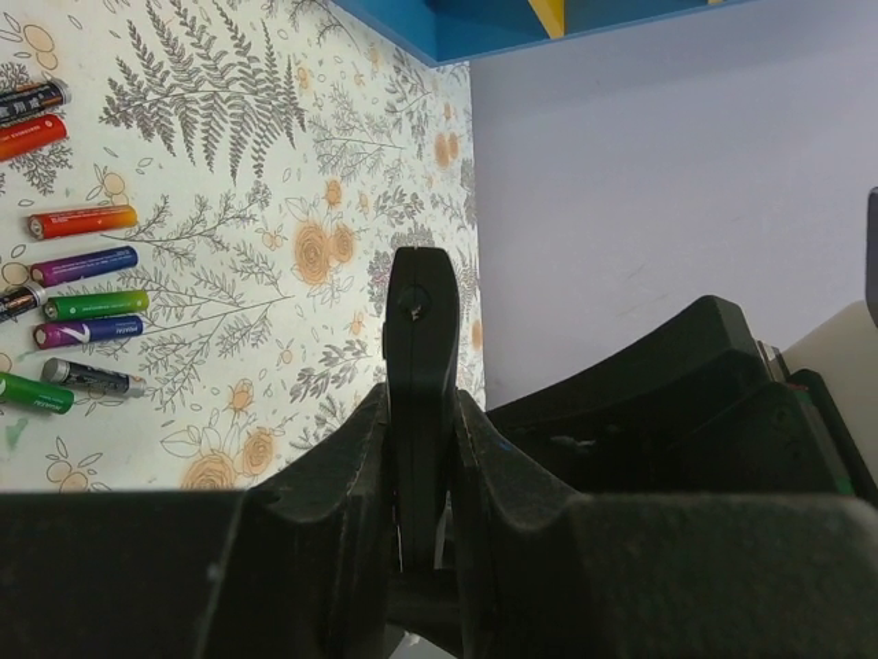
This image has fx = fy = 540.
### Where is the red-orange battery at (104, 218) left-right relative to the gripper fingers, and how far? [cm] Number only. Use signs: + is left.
+14

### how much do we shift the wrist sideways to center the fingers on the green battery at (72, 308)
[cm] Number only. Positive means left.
+14

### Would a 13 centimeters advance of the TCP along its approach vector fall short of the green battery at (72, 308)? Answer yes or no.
no

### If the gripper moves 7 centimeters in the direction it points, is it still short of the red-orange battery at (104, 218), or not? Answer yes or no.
yes

